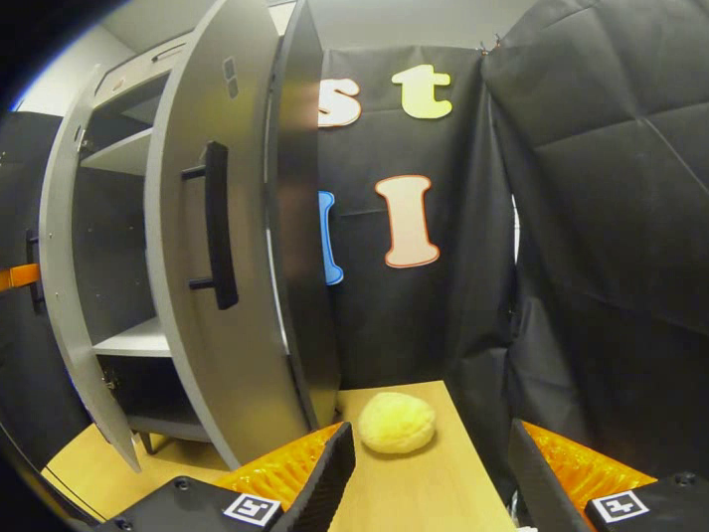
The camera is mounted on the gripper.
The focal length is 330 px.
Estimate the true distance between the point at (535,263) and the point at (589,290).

26.6 cm.

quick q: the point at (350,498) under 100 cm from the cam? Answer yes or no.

Yes.

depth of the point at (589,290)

50.0 cm.

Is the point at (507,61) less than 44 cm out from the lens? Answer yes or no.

No.

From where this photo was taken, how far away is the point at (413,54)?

82.2 cm.

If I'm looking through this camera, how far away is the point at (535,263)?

75.7 cm.

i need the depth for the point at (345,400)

78.4 cm.

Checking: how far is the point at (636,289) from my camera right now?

35.8 cm.

